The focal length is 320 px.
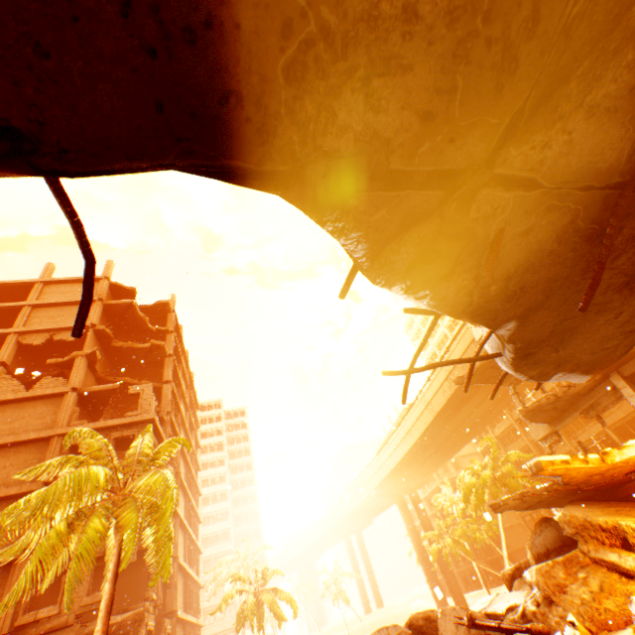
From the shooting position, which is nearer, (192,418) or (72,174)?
(72,174)

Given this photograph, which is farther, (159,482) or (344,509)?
(344,509)

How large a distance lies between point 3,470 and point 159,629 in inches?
568

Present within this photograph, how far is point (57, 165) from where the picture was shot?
2.54 ft

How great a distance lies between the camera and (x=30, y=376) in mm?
25406

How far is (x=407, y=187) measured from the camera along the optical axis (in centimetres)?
110

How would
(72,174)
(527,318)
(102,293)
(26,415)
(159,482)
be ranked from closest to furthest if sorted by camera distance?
(72,174), (527,318), (159,482), (26,415), (102,293)

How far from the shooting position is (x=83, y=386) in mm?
23188

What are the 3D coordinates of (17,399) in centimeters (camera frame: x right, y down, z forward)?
(-1945, 531, 2058)

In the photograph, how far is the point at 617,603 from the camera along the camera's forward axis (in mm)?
8328

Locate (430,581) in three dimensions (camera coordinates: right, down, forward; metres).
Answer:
(16.15, 37.92, 45.53)

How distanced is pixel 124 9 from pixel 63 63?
0.56 ft

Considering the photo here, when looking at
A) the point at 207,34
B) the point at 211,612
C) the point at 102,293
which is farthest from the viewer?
the point at 102,293

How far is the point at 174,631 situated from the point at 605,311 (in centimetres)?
3031

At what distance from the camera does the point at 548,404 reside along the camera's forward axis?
1298cm

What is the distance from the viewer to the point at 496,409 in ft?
134

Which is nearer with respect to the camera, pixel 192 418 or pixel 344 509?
pixel 192 418

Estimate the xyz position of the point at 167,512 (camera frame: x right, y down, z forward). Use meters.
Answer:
(-4.60, 5.96, 9.71)

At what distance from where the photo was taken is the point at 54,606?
14273 millimetres

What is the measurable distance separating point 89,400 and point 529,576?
1029 inches

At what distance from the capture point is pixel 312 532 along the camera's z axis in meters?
72.4

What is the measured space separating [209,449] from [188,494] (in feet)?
117

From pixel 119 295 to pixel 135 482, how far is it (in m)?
25.2
